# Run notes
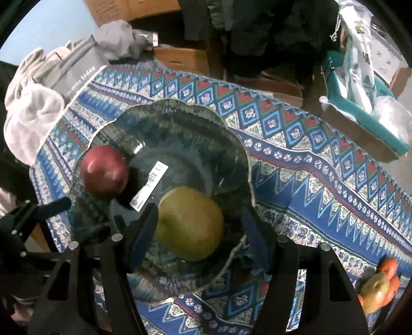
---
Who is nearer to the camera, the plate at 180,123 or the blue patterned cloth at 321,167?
The blue patterned cloth.
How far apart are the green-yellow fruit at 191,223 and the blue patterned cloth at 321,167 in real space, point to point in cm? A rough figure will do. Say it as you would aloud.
Fifteen centimetres.
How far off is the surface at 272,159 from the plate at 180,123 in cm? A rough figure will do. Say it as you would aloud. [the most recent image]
Fourteen centimetres.
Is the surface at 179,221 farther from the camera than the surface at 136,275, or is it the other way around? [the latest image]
The surface at 136,275.
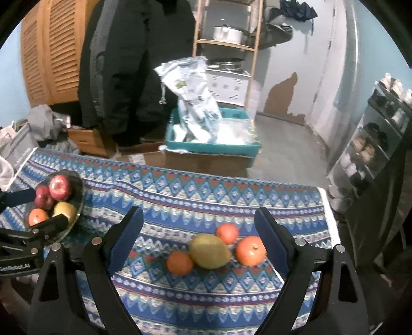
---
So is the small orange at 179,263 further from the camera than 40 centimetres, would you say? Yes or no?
No.
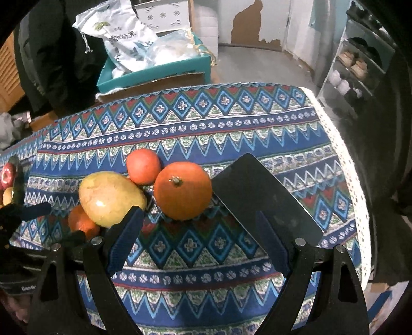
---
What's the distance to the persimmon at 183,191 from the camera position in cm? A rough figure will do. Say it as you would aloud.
Fifteen centimetres.
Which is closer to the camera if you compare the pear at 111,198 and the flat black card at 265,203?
The pear.
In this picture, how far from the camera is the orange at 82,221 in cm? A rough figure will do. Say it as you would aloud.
Fourteen centimetres.
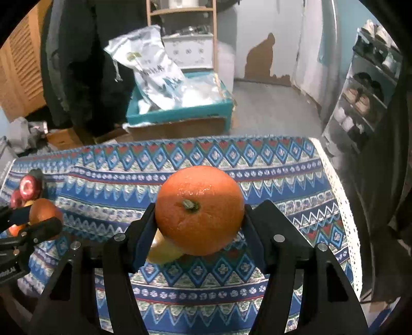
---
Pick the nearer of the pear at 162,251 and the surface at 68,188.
The pear at 162,251.
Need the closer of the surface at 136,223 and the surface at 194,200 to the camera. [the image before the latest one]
The surface at 136,223.
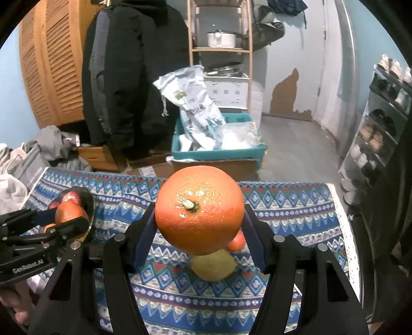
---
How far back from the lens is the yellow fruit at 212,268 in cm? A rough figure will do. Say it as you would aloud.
Twenty-three centimetres.
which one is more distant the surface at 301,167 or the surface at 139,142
The surface at 301,167.
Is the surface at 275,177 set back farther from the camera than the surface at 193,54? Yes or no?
Yes.
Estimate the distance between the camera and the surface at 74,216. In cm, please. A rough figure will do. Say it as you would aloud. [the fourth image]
Twenty-two centimetres.
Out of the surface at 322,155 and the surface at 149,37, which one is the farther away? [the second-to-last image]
The surface at 149,37.
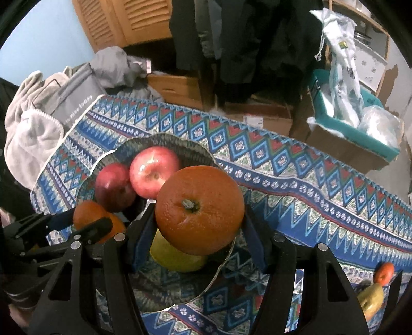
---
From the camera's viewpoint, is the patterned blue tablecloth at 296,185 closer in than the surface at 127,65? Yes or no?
Yes.
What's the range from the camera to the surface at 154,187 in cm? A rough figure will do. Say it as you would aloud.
Nineteen centimetres.
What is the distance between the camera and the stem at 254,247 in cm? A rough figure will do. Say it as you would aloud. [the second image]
Twenty-five centimetres.
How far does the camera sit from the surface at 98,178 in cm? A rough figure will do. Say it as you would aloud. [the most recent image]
Nineteen centimetres.
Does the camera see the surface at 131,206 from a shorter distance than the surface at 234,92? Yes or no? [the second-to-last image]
Yes.
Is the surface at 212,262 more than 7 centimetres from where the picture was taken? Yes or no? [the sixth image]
Yes.
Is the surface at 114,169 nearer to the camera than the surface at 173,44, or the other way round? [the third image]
The surface at 114,169.
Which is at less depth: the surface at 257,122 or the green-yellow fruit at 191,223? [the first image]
The green-yellow fruit at 191,223.
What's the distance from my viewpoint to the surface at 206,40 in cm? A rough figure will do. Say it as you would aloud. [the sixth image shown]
Thirty-seven centimetres.
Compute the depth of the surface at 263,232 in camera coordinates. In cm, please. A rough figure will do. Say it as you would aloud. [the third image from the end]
Eight centimetres.
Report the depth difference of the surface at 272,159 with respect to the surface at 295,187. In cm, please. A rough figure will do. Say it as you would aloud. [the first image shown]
Four centimetres.
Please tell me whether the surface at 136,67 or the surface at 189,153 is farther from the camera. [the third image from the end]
The surface at 136,67.
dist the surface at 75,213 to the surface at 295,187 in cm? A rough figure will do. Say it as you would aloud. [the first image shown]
Thirty-two centimetres.
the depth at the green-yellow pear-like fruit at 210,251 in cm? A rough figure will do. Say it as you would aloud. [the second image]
Twenty-four centimetres.
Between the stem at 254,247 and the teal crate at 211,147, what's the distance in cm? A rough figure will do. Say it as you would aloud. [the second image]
Thirty-seven centimetres.
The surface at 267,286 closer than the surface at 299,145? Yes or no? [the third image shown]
Yes.
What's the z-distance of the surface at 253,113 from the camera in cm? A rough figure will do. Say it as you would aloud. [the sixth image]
Fifty-eight centimetres.
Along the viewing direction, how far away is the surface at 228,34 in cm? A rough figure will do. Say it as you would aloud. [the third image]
One hundred ten centimetres.
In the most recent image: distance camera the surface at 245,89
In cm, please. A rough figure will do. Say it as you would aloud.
Sixty-four centimetres.
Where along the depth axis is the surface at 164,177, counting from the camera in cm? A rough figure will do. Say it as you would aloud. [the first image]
Twenty-one centimetres.
